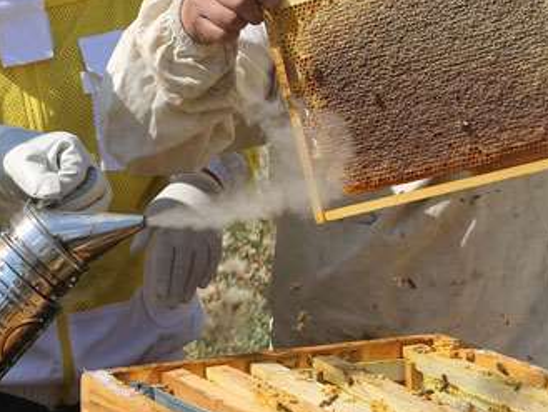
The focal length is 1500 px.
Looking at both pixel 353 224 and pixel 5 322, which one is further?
pixel 353 224

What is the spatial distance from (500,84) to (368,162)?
27cm

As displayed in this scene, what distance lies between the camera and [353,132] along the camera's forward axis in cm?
276

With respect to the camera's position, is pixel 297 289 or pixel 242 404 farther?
pixel 297 289

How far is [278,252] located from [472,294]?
42cm

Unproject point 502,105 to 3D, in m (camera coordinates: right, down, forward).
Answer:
(0.40, -0.18, 2.70)

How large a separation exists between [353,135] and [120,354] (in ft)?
2.64

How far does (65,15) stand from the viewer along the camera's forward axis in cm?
333

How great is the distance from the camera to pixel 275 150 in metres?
3.25

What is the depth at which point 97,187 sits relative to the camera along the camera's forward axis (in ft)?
8.95

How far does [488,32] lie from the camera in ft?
8.82

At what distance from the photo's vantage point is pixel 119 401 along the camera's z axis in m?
2.26

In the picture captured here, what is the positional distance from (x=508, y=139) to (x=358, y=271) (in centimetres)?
55

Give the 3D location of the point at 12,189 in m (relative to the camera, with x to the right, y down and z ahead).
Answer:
(-0.50, -0.03, 2.83)

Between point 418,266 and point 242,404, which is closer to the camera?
point 242,404

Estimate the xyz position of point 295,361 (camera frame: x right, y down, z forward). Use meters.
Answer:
(0.04, 0.27, 2.62)

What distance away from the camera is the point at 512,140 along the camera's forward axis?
2.69 m

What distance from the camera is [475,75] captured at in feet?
8.89

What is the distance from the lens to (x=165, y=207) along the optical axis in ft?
10.4

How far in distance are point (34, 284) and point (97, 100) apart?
74cm

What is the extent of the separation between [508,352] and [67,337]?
91cm
